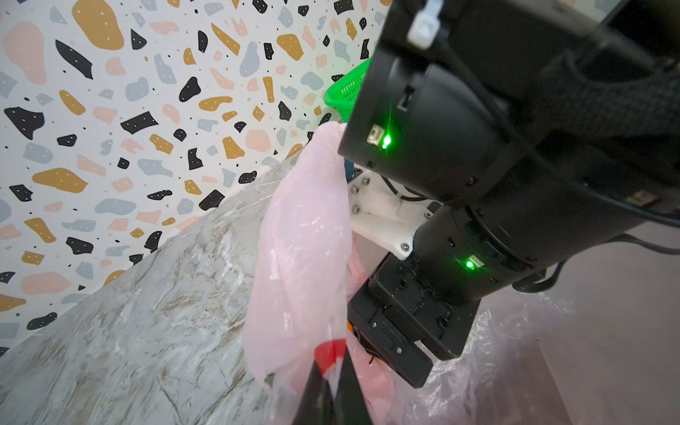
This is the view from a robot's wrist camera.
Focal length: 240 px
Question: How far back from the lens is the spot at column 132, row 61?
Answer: It's roughly 40.6 cm from the lens.

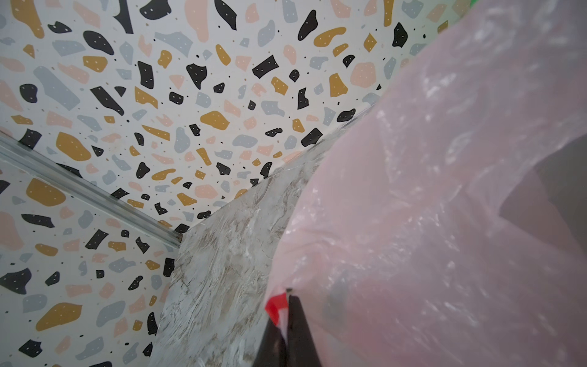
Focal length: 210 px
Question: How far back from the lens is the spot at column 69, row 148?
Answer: It's roughly 46.2 cm from the lens.

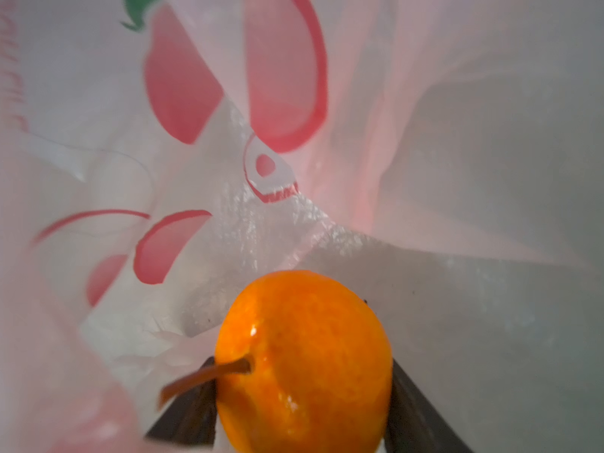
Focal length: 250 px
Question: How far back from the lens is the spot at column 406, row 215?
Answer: It's roughly 18.8 cm from the lens.

